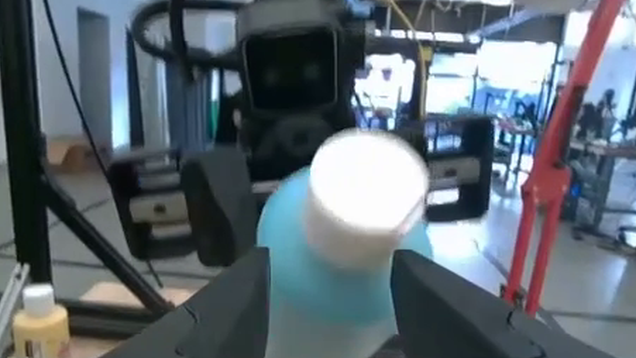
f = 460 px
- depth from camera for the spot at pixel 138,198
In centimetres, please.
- It's 21.5cm away.
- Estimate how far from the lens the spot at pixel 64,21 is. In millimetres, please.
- The camera is 5422mm from the spot at pixel 64,21.
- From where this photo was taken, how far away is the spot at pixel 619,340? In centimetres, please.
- Looks like 253.7cm.
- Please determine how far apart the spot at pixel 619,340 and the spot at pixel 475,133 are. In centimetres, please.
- About 295.2cm, straight-line.
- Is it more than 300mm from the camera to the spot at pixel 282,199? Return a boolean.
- false
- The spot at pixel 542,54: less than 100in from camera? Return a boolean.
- false
